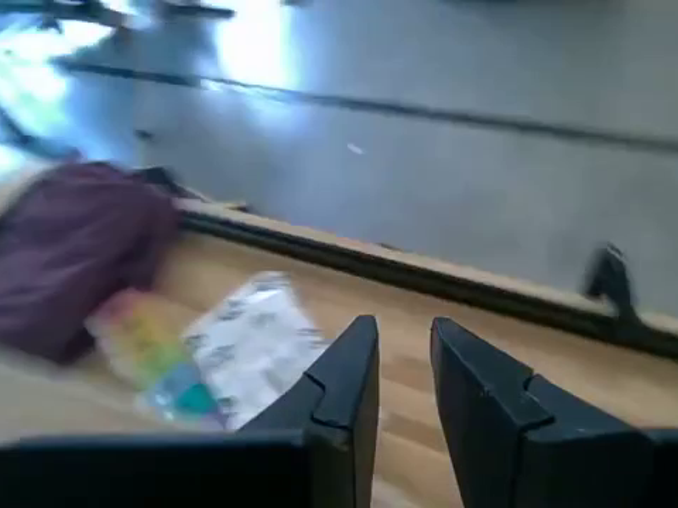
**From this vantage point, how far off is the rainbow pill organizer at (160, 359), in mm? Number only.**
449

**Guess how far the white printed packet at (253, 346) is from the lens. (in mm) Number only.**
417

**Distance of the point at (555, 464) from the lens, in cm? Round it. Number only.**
5

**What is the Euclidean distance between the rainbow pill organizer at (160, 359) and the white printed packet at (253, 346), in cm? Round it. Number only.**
10

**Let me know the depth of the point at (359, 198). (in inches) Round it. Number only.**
68

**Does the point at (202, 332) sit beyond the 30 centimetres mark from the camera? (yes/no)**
yes

